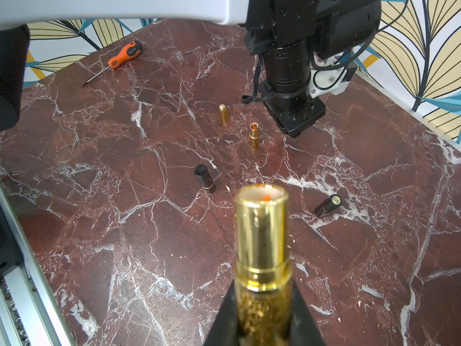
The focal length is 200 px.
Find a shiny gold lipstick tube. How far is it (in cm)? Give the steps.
Pixel: (255, 318)
Opposite edges: (234, 270), (292, 270)
Span in the image = 292 - 234 = 58 px
True span: about 1.8 cm
Distance from the camera = focal length * true span / span in the image = 200 * 1.8 / 58 = 6.2 cm
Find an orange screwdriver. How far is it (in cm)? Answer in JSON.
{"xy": [132, 49], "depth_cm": 47.7}
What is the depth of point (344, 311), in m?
0.317
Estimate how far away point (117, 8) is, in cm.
14.4
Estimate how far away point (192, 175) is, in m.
0.390
